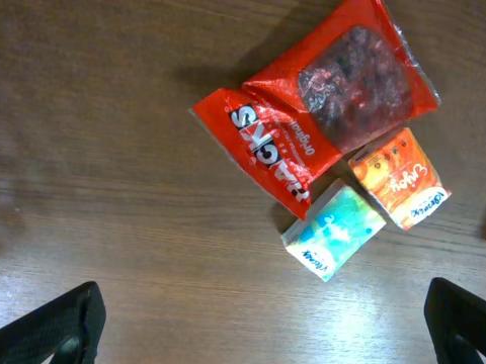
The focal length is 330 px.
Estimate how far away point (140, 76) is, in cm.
24.6
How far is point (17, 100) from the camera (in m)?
0.242
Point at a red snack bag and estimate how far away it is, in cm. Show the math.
Position in the image: (343, 87)
Edges: (242, 167), (401, 37)
Size in pixels = sqrt((401 - 242)^2 + (167 - 37)^2) = 205 px
True size: about 15.0 cm
Distance from the camera = focal length * true size / size in pixels = 330 * 15.0 / 205 = 24.1 cm
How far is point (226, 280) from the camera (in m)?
0.304
